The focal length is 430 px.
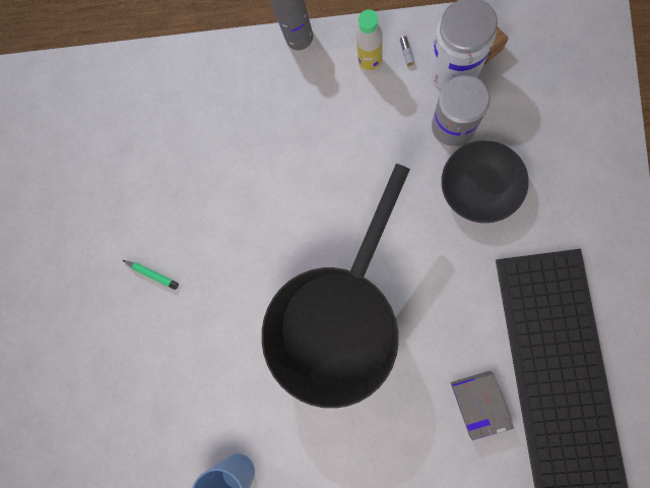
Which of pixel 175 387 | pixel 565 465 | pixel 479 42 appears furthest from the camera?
pixel 175 387

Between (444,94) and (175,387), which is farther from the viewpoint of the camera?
(175,387)

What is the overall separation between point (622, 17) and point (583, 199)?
1.046ft

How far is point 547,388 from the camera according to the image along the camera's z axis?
2.182 ft

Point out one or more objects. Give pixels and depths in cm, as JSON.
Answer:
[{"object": "can", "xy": [460, 110], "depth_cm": 63.4}, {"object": "pot", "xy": [335, 325], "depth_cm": 73.1}, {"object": "jar", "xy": [462, 41], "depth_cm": 61.7}, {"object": "marker", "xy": [152, 275], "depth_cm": 77.3}]

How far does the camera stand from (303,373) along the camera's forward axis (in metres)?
0.73

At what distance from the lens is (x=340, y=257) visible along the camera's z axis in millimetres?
746

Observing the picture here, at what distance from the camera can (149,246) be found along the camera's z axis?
0.80 meters

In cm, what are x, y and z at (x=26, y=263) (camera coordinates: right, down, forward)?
(-57.1, 3.8, 82.5)

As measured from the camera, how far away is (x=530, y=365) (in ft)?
2.20

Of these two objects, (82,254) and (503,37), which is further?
(82,254)

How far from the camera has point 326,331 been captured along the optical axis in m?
0.73

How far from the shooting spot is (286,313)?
29.30 inches

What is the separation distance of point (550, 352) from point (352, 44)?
2.037ft

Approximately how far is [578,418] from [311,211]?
533 mm

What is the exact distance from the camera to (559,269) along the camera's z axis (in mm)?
681

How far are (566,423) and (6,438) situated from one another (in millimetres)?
968

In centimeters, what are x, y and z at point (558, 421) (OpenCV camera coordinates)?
(35.7, 27.2, 66.0)
